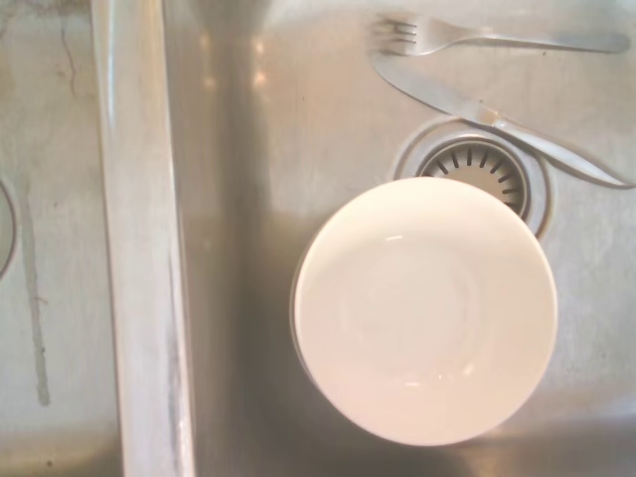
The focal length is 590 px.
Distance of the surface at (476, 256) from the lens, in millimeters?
357 millimeters
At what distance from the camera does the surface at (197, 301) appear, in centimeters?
26.7 centimeters
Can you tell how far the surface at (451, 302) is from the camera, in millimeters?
363 millimeters
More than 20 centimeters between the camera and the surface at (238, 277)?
Yes
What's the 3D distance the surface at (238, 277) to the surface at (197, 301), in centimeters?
15.0 centimeters
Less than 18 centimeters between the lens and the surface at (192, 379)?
No
